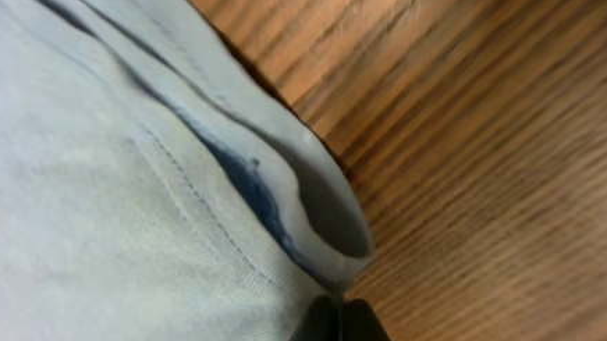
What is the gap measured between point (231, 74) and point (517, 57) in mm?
67

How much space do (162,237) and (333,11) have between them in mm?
84

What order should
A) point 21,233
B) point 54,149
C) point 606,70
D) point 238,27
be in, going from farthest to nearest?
point 21,233, point 54,149, point 238,27, point 606,70

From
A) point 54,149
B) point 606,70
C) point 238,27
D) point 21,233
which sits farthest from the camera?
point 21,233

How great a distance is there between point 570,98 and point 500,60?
0.017 metres

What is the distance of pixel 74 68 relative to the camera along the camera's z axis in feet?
0.418

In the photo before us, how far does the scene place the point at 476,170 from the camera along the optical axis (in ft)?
0.347

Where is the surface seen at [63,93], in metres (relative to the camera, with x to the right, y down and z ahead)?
(-0.068, -0.022, 0.132)

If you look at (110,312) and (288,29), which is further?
(110,312)

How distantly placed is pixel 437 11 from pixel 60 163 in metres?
0.118

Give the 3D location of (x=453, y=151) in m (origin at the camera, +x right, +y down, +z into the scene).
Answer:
(0.036, -0.005, 0.106)

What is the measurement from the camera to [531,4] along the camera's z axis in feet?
0.286

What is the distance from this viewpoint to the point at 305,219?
0.403ft

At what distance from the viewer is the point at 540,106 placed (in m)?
0.095

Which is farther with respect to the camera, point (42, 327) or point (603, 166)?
point (42, 327)

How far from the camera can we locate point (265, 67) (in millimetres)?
111

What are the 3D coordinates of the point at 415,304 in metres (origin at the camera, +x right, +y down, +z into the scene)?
(0.032, 0.038, 0.129)

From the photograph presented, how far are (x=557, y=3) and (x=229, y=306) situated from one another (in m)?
0.120

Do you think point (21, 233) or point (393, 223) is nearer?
point (393, 223)

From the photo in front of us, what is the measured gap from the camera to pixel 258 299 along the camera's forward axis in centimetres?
13.7

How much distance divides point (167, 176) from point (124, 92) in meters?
0.025

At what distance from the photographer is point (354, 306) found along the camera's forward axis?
0.087m

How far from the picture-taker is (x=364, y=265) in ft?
0.416
